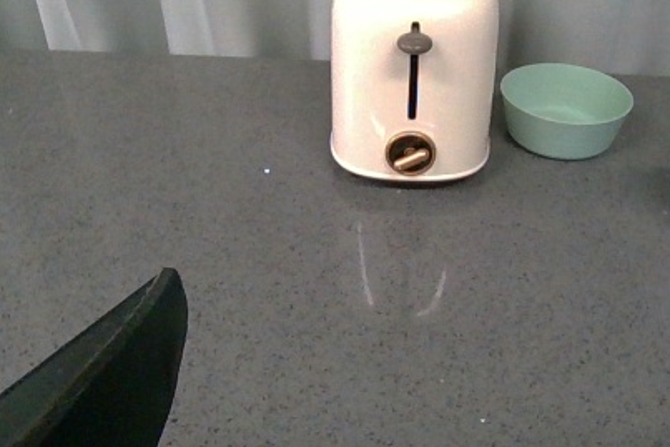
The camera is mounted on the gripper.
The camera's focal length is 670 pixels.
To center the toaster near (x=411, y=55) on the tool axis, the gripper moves 10 mm to the right and 105 mm down.
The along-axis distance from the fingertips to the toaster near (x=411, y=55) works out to 370 mm.
